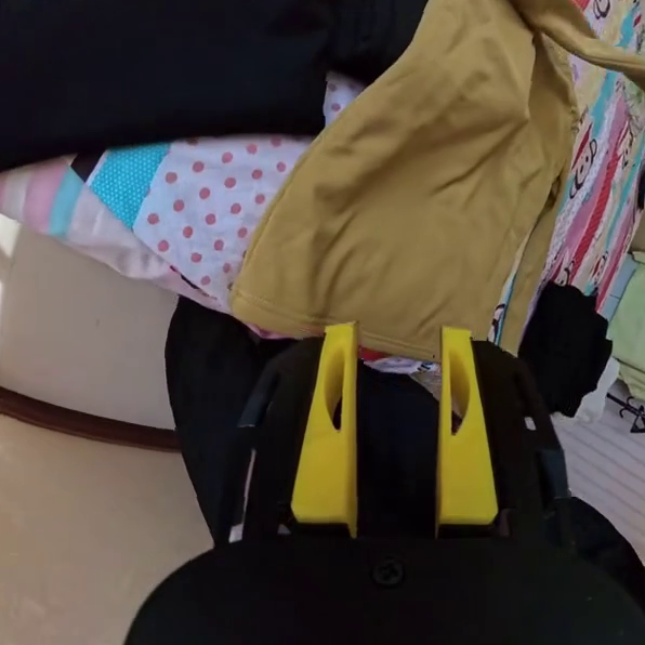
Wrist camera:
(1) Tell me which of the spot at pixel (345, 127) and the spot at pixel (359, 315) sits nearer to the lens.
A. the spot at pixel (359, 315)
B. the spot at pixel (345, 127)
Solution: B
(2) Tell me which of the spot at pixel (615, 270) and the spot at pixel (350, 121) sits nearer to the lens.
A. the spot at pixel (615, 270)
B. the spot at pixel (350, 121)
Solution: B
(3) Tell me which of the spot at pixel (580, 244) and the spot at pixel (165, 226) sits nearer to the lens.
A. the spot at pixel (580, 244)
B. the spot at pixel (165, 226)
Solution: B
(4) Tell me how far into the scene the spot at pixel (536, 307) sits, measured from the camera.
A. 0.59 m
B. 0.31 m
Solution: A
(5) What is the direct line distance between the spot at pixel (536, 307) and the spot at pixel (165, 226)?
A. 1.46 m
B. 0.51 m
C. 1.03 m
D. 0.72 m
Solution: D
